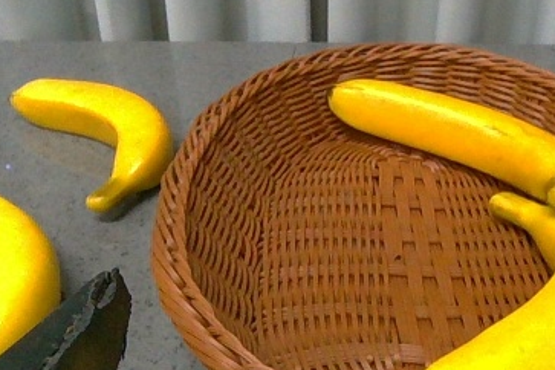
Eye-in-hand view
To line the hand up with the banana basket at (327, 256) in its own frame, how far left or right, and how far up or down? Right 0.3 cm, down 14.7 cm.
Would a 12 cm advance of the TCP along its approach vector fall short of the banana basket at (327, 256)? Yes.
